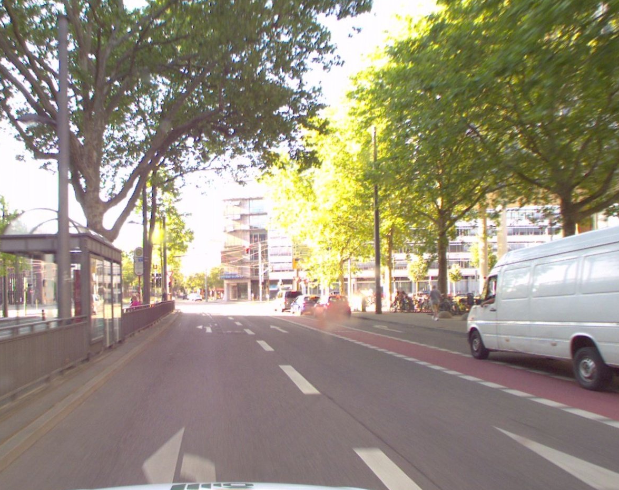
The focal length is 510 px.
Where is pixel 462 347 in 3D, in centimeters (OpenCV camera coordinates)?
(421, 294, 1565)

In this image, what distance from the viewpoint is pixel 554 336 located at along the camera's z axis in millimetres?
9991

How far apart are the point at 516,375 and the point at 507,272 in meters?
2.41

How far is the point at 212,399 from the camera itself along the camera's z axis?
7213 millimetres

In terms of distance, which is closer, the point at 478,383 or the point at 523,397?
the point at 523,397

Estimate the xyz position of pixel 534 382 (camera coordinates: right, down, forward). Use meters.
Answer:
(3.73, 2.36, 9.60)

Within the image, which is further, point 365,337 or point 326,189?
point 326,189

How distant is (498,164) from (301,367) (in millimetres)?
14628

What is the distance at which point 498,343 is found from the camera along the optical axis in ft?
39.7

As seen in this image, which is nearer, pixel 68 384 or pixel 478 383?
pixel 68 384

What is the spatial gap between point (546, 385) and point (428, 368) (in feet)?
7.50

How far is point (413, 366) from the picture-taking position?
1153 cm

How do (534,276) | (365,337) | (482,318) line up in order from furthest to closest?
(365,337) > (482,318) > (534,276)

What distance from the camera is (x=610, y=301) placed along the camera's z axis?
869 centimetres

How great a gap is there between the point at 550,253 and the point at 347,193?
30028mm

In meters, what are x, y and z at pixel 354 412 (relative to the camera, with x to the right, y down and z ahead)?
(0.54, 2.14, 6.71)

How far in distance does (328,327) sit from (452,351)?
9.61 m

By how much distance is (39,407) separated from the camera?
5646 millimetres

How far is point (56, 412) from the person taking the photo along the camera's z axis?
555 cm

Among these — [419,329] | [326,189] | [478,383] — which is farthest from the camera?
[326,189]

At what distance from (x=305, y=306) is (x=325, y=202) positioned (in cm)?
1069

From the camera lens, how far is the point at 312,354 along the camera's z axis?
13.1m

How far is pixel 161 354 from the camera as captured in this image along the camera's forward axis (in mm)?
12474
